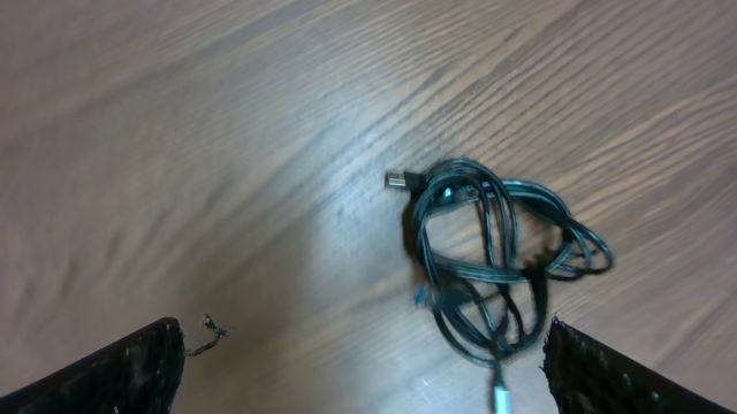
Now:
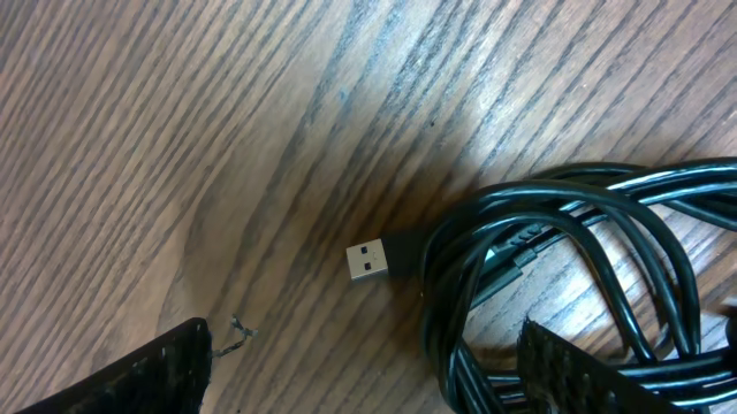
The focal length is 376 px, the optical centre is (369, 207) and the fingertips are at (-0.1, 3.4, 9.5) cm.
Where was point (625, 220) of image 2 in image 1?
[501, 200]
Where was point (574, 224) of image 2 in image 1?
[483, 192]
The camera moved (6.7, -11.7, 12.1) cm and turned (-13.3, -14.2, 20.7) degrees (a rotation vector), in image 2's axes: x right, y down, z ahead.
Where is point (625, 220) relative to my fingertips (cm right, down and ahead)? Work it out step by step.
In image 1: (501, 200)
Lens distortion: small
Corrected for the turn = (501, 200) rotated by (13.3, 14.2, -20.7) degrees = (596, 31)
Shift in y = 31 − 220 = -189 px
Pixels from centre = 31 − 207 = -176 px
Depth = (focal length × move down − pixels from centre × move ahead) / shift = (376 × (-11.7) − (-176) × 12.1) / (-189) = (-4399.2 − (-2129.6)) / (-189) = -2269.6 / (-189) = 12.0 cm
Right of the camera = (x − centre x) × depth / focal length = (625 − 369) × 12.0 / 376 = 8.2 cm
Down from the camera = (y − centre y) × depth / focal length = (220 − 207) × 12.0 / 376 = 0.4 cm
Offset = (right, down, depth) − fingertips = (8.2, 0.4, 12.0) − (-0.1, 3.4, 9.5) = (8.3, -3.0, 2.5) cm
Is that point where the fingertips would close? no
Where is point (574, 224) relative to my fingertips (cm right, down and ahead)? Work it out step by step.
In image 1: (483, 192)
Lens distortion: small
Corrected for the turn = (483, 192) rotated by (13.3, 14.2, -20.7) degrees = (570, 31)
Shift in y = 31 − 224 = -193 px
Pixels from centre = 31 − 207 = -176 px
Depth = (focal length × move down − pixels from centre × move ahead) / shift = (376 × (-11.7) − (-176) × 12.1) / (-193) = (-4399.2 − (-2129.6)) / (-193) = -2269.6 / (-193) = 11.8 cm
Right of the camera = (x − centre x) × depth / focal length = (574 − 369) × 11.8 / 376 = 6.4 cm
Down from the camera = (y − centre y) × depth / focal length = (224 − 207) × 11.8 / 376 = 0.5 cm
Offset = (right, down, depth) − fingertips = (6.4, 0.5, 11.8) − (-0.1, 3.4, 9.5) = (6.5, -2.9, 2.3) cm
Is that point where the fingertips would close? no
